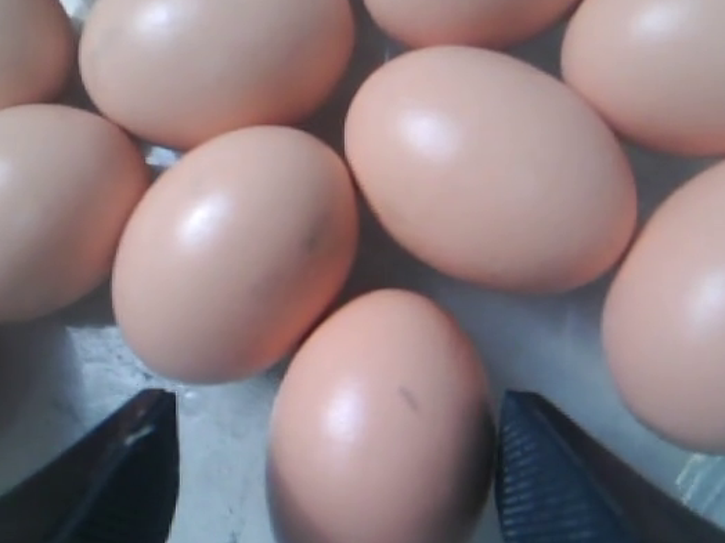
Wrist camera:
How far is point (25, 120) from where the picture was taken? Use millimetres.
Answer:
Approx. 123 mm
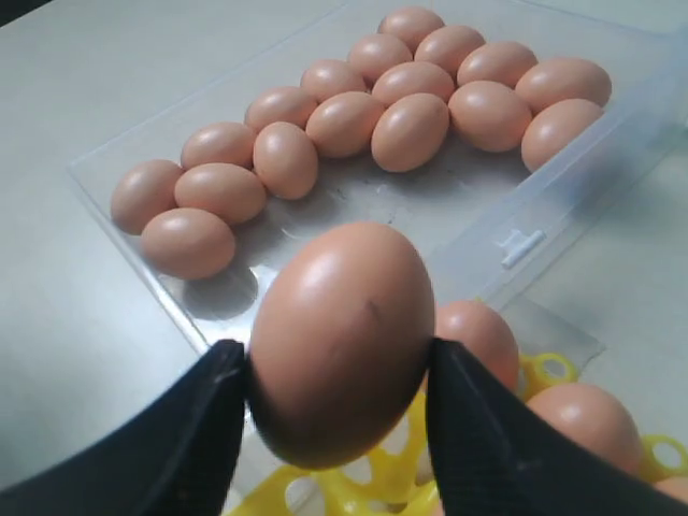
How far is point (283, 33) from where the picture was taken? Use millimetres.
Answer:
Approx. 530 mm
